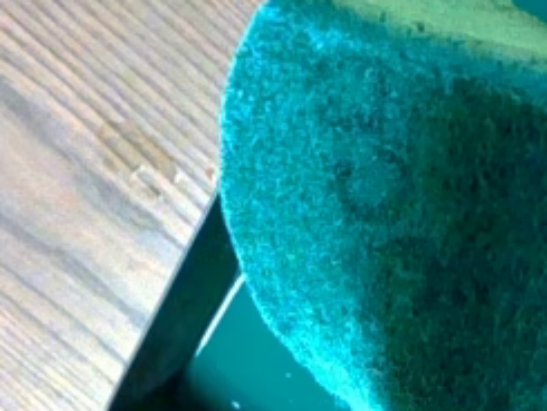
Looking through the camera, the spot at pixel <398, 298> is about 8cm away.
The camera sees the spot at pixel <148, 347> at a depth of 28cm.
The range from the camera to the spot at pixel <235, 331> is 30cm.
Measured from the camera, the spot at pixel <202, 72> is 28cm away.
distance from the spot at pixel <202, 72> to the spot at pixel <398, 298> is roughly 22cm
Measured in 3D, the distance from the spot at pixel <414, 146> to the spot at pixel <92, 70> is 25cm.
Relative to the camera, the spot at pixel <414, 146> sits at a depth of 7cm.
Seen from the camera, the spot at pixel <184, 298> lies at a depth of 28cm.
